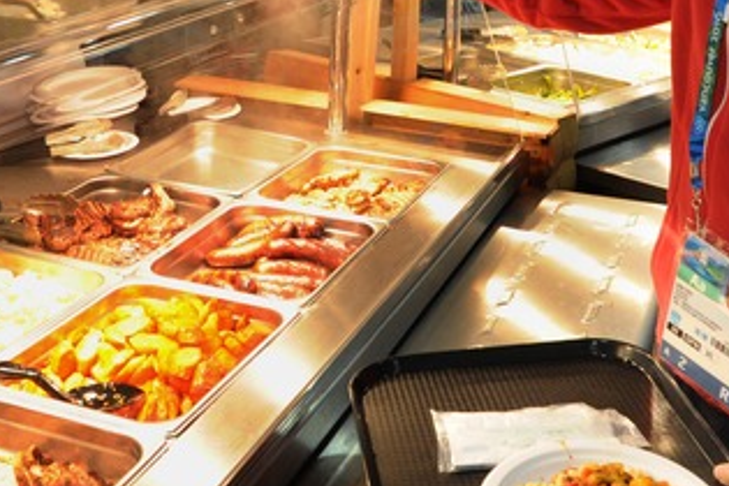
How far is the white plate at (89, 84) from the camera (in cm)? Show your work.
Edges: (33, 87), (145, 81)
Real span ≈ 26.5 cm
Span in the image = √((145 − 33)² + (87 − 81)²) = 112 px
Focal length ≈ 1130 px
Depth = focal length × real span / span in the image = 1130 × 26.5 / 112 = 267.4 cm
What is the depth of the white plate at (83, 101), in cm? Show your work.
Edges: (33, 110), (145, 97)
Real span ≈ 26.5 cm
Span in the image = √((145 − 33)² + (110 − 97)²) = 113 px
Depth = focal length × real span / span in the image = 1130 × 26.5 / 113 = 265.0 cm
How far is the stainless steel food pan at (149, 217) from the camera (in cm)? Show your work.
Edges: (73, 191), (203, 218)
Real span ≈ 31.4 cm
Span in the image = √((203 − 73)² + (218 − 191)²) = 133 px
Depth = focal length × real span / span in the image = 1130 × 31.4 / 133 = 266.8 cm
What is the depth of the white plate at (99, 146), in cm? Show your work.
Edges: (50, 153), (139, 139)
Real span ≈ 22.7 cm
Span in the image = √((139 − 50)² + (153 − 139)²) = 90 px
Depth = focal length × real span / span in the image = 1130 × 22.7 / 90 = 285.0 cm
